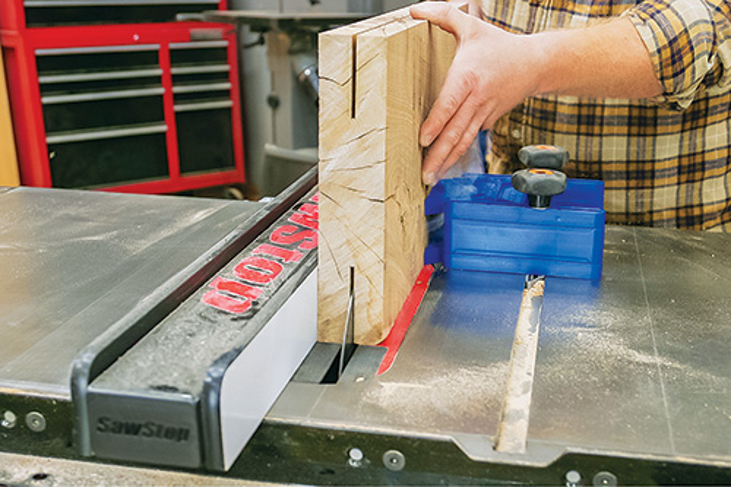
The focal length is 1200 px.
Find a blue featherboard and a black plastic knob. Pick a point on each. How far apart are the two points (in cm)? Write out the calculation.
Blue featherboard: at (515, 228), depth ≈ 125.1 cm
Black plastic knob: at (540, 185), depth ≈ 123.5 cm
Difference across the image ≈ 5.1 cm
Depth difference = 125.1 - 123.5 = 1.6 cm
Distance = √(difference across the image² + depth difference²) = √(5.1² + 1.6²) = 5.3 cm
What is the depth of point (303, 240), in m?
1.20
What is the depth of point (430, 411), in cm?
100.4
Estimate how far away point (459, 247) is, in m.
1.27
